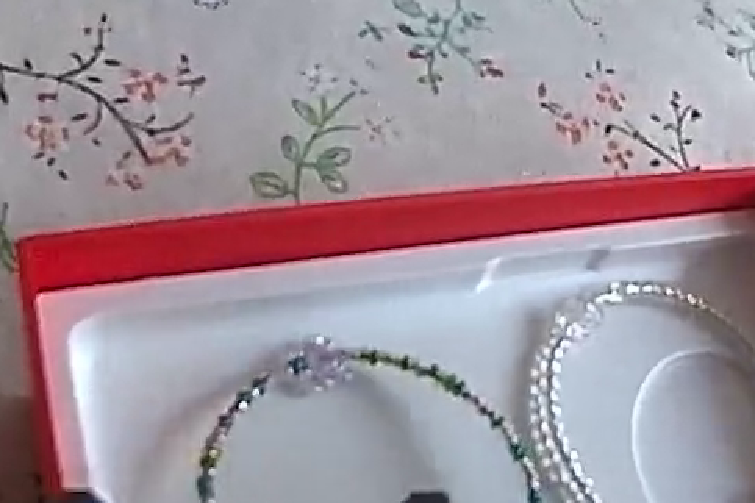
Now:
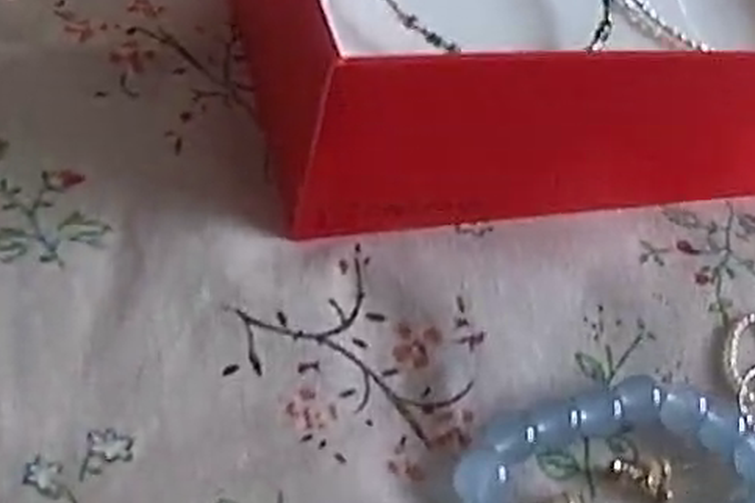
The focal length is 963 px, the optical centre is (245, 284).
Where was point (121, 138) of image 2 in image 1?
out of view
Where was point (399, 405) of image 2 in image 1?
out of view
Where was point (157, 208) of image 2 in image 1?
out of view
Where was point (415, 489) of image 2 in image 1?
out of view
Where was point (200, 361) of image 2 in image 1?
out of view
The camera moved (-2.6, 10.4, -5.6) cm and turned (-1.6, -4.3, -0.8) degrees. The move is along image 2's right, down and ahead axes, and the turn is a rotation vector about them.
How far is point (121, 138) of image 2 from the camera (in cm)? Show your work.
Same point in image 1: out of view, so can't triangulate
Depth by eye: about 22.6 cm
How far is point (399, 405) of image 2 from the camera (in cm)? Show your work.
Same point in image 1: out of view, so can't triangulate
Depth by eye: about 19.8 cm
